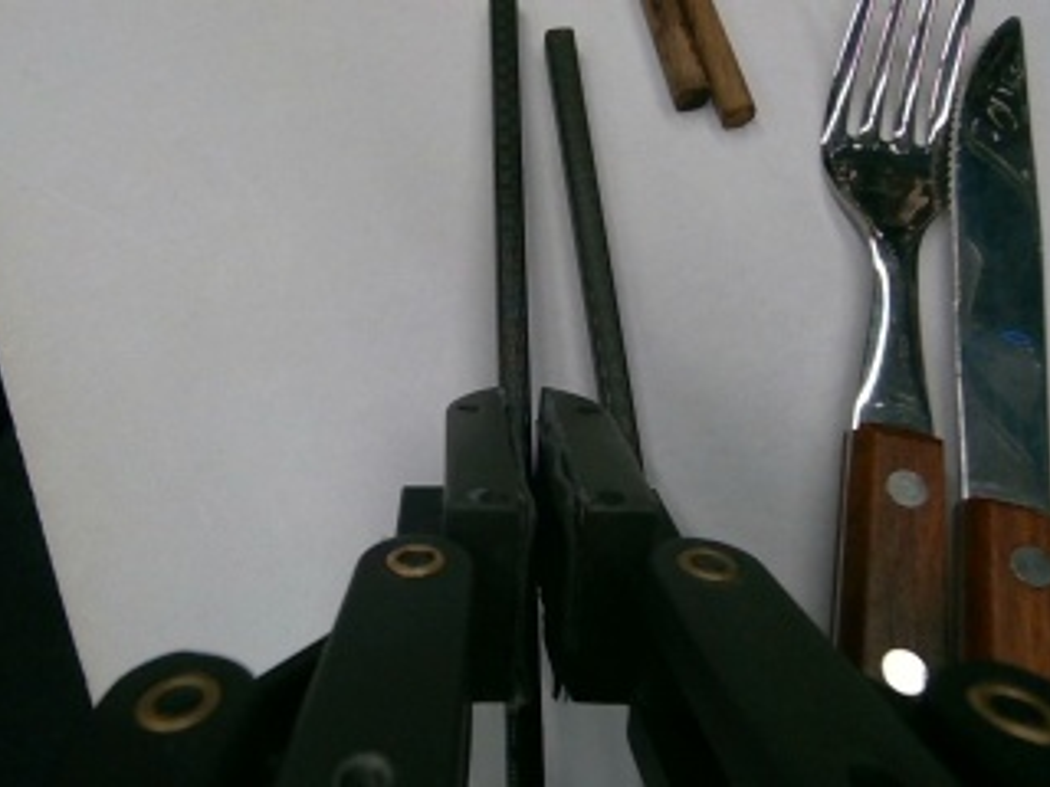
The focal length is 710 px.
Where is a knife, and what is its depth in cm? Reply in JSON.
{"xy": [1012, 555], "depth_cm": 10.3}
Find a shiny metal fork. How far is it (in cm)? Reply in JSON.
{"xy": [887, 165], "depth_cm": 13.6}
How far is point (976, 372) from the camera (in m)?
0.117
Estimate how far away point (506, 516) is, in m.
0.073
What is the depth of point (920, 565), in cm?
10.3
